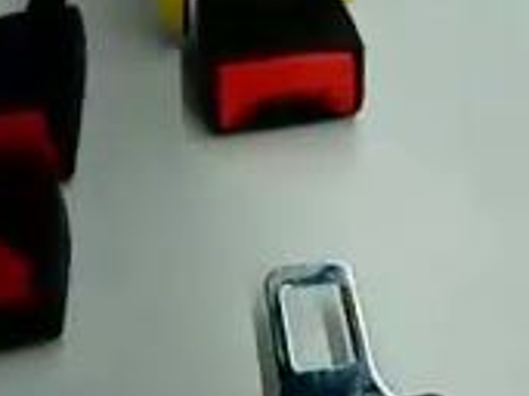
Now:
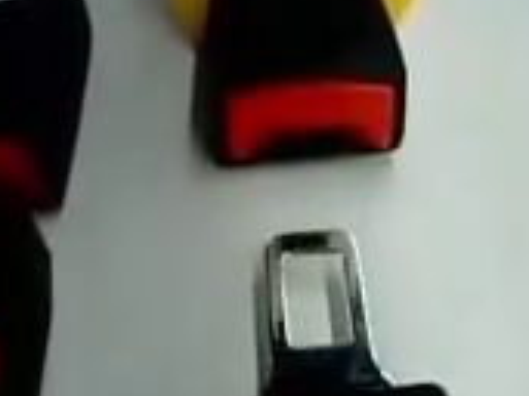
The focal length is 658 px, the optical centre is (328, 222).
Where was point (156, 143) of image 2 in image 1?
[151, 125]
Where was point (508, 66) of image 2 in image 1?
[451, 47]
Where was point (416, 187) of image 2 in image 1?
[383, 158]
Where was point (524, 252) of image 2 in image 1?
[478, 188]
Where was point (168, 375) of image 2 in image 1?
[177, 304]
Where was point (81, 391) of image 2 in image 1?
[100, 324]
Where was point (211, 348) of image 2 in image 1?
[214, 279]
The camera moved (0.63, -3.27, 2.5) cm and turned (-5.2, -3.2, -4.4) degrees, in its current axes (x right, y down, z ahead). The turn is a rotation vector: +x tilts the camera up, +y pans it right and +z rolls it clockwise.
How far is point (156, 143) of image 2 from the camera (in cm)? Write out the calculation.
Same point in image 1: (151, 125)
Lens distortion: too large to triangulate
Depth ≈ 18.6 cm
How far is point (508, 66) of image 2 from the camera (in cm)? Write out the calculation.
Same point in image 1: (451, 47)
Lens distortion: too large to triangulate
Depth ≈ 21.0 cm
